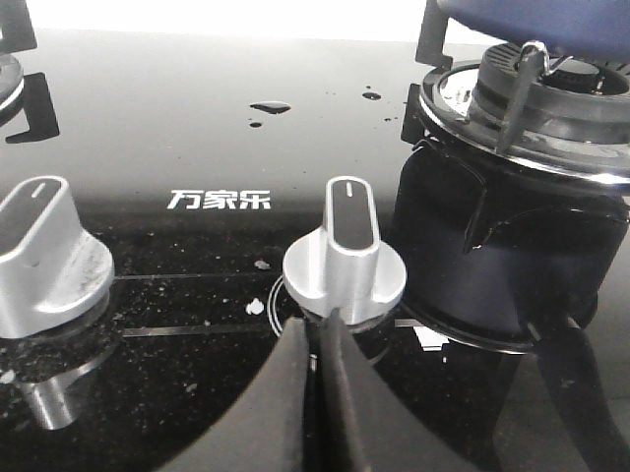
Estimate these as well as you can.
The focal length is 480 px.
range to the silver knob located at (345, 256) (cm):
13.9
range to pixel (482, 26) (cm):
27.1
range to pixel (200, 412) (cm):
14.1
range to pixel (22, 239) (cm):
13.7
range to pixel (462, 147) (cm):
28.5
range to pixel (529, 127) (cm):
27.9
